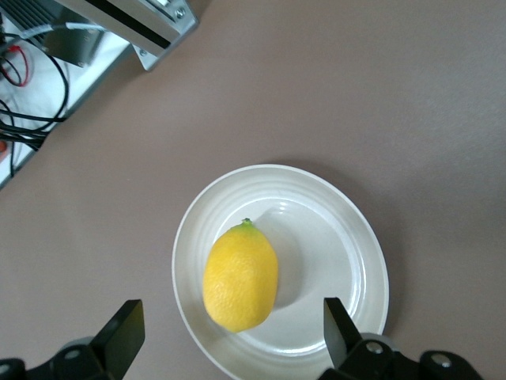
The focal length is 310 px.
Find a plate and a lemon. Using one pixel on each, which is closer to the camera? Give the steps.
Plate: at (324, 241), depth ≈ 26.1 cm
Lemon: at (239, 285), depth ≈ 23.1 cm
Comparison: 23.1 < 26.1
Closer: lemon
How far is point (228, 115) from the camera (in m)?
0.30
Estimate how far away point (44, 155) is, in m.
0.42
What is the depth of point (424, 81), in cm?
23.6
